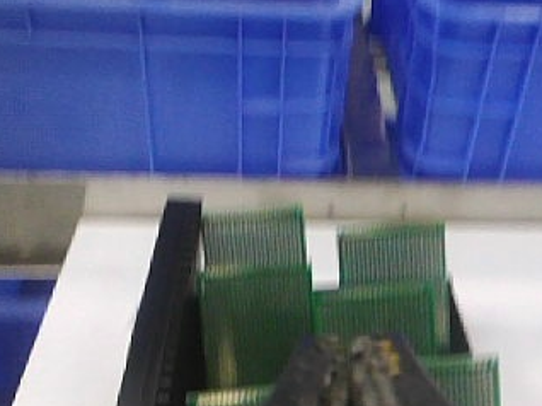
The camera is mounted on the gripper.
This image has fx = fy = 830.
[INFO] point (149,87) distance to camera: 0.574 metres.
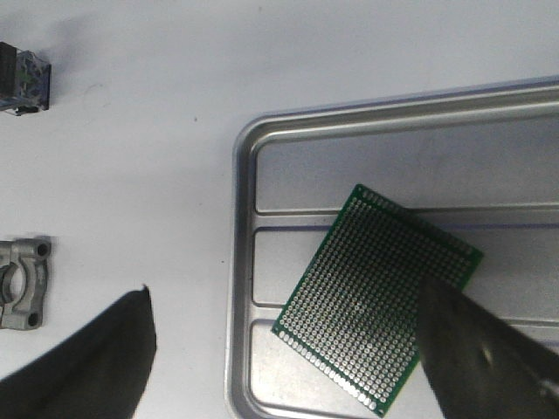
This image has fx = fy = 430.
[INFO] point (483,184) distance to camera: 0.179 metres.
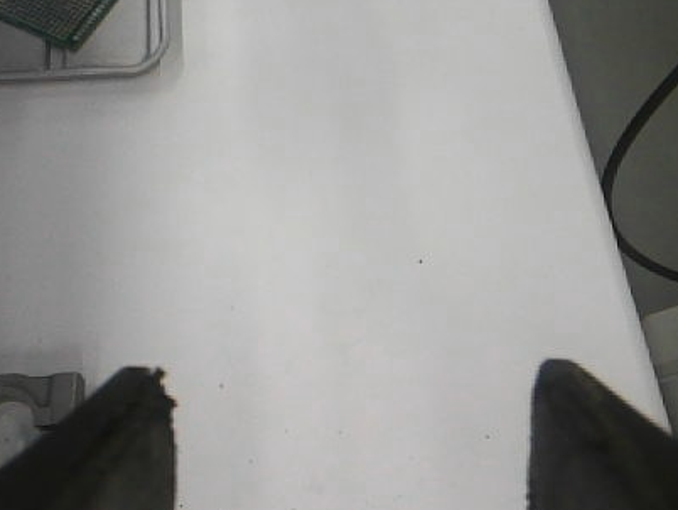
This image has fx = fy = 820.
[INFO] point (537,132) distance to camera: 0.362 metres.
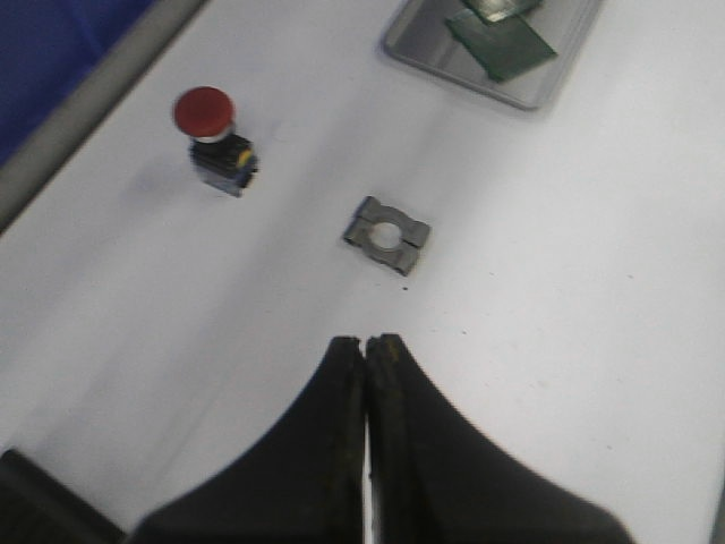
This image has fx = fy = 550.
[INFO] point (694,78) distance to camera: 0.458 metres.
